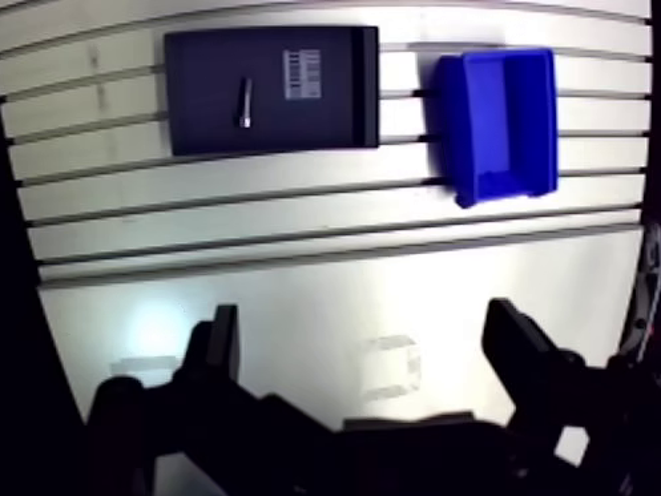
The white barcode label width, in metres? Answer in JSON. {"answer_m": 0.036}
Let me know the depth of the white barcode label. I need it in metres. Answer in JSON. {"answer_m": 0.490}
